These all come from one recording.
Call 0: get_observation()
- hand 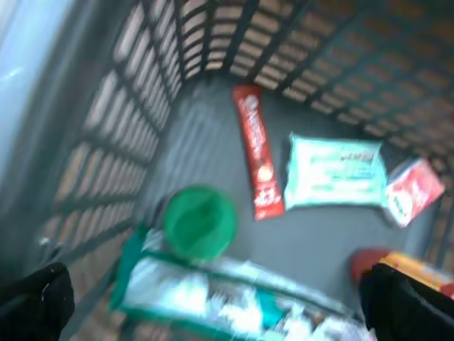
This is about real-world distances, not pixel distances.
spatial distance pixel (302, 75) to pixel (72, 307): 28 cm
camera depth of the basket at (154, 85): 23 cm
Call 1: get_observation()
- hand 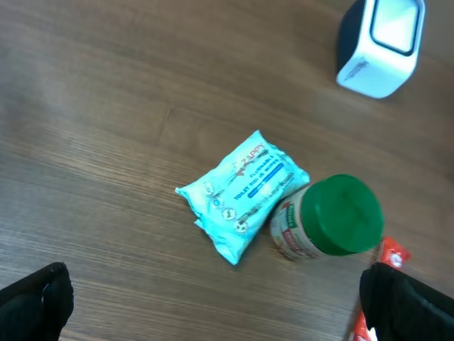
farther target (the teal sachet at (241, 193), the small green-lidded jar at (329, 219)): the teal sachet
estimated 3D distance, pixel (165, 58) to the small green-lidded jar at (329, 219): 25 cm
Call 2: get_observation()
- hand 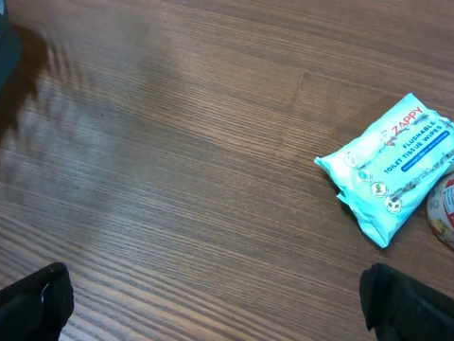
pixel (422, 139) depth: 25 cm
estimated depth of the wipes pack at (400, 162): 24 cm
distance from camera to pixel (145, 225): 25 cm
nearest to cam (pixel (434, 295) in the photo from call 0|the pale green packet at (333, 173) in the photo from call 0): pixel (434, 295) in the photo from call 0
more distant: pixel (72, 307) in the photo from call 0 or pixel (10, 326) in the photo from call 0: pixel (72, 307) in the photo from call 0
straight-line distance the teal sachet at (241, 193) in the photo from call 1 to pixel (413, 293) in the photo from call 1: 22 cm
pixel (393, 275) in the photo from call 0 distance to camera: 9 cm
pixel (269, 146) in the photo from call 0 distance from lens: 37 cm
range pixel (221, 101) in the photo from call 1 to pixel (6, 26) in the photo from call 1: 23 cm
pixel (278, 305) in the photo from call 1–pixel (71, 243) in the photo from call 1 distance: 20 cm
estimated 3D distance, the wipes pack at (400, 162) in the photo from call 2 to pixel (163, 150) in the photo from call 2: 20 cm
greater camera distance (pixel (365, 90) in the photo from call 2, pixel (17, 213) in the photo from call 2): pixel (365, 90) in the photo from call 2
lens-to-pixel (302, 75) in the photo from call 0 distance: 31 cm
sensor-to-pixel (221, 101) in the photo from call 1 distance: 36 cm
